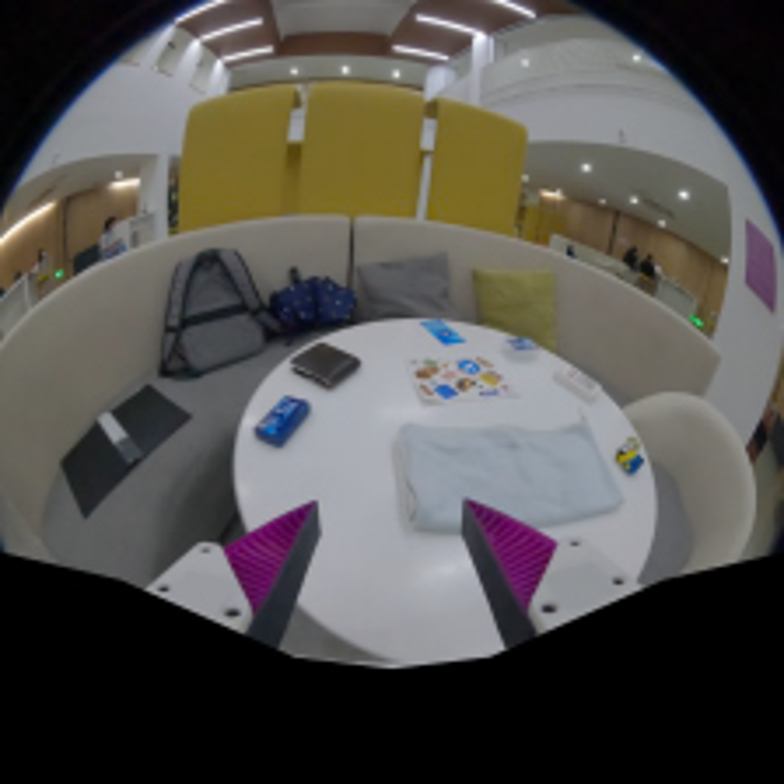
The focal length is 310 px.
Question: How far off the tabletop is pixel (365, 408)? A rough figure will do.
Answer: It's 0 inches up.

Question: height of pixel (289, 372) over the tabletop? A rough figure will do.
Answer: Its height is 0 inches.

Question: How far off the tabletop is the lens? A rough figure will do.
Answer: The camera is at 14 inches.

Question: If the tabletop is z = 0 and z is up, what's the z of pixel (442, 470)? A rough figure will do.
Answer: Its height is 1 inch.

